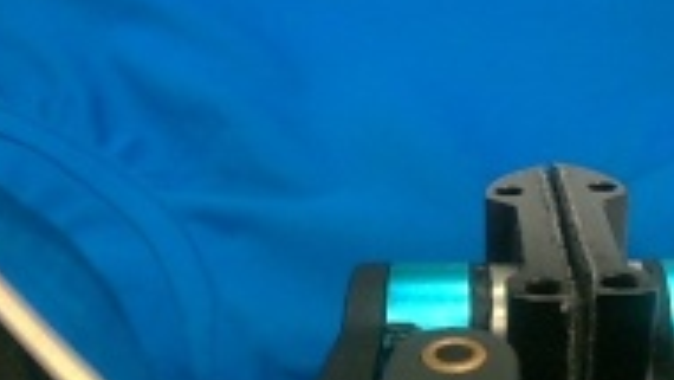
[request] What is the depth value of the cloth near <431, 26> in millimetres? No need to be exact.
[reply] 237 millimeters
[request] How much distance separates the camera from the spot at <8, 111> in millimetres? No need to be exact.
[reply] 262 millimeters
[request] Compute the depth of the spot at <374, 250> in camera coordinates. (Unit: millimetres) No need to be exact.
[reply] 195 millimeters
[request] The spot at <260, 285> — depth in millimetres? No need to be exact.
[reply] 199 millimeters
